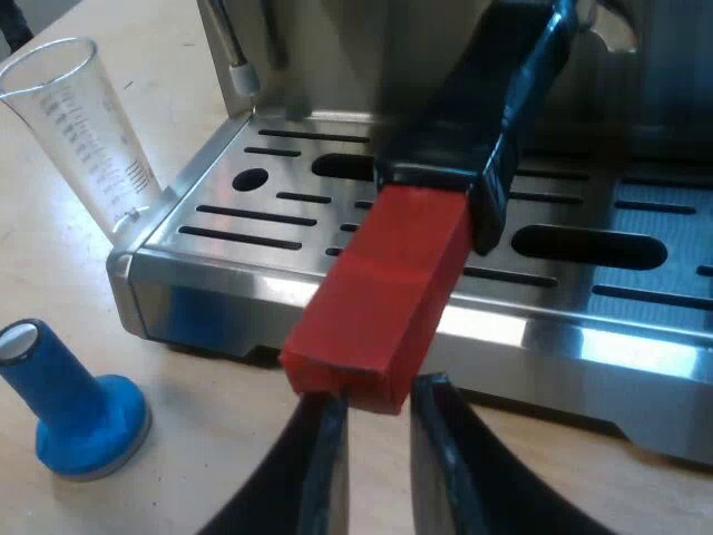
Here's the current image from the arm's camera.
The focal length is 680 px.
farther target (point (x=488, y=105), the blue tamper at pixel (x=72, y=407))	The blue tamper at pixel (x=72, y=407)
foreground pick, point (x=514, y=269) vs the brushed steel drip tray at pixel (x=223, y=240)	Point (x=514, y=269)
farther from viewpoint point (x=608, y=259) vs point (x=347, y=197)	Point (x=347, y=197)
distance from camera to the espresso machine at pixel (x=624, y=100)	29.8 cm
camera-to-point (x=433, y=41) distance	31.5 cm
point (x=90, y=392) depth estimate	29.6 cm
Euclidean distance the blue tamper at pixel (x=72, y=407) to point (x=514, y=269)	19.2 cm
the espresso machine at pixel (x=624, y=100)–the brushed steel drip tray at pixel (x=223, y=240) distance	18.8 cm
